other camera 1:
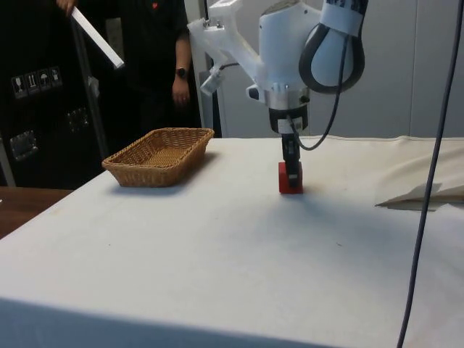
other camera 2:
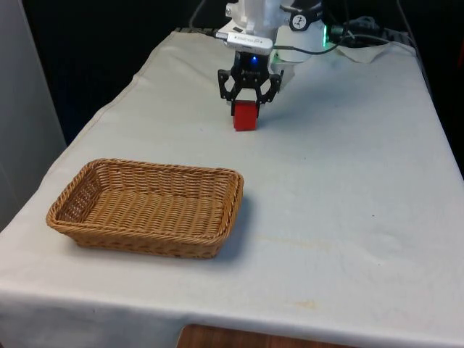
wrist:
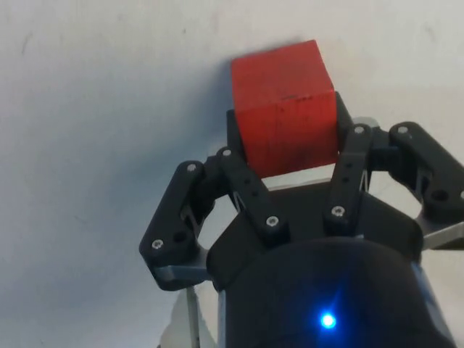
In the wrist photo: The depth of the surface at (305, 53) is 23.9 cm.
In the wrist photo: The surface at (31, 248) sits 32.5 cm from the camera.
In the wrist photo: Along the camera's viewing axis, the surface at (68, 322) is 39.2 cm out.
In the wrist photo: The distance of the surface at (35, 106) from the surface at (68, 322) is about 22.0 cm.
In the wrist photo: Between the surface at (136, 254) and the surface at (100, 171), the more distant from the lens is the surface at (136, 254).
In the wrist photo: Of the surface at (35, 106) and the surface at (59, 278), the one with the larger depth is the surface at (59, 278).
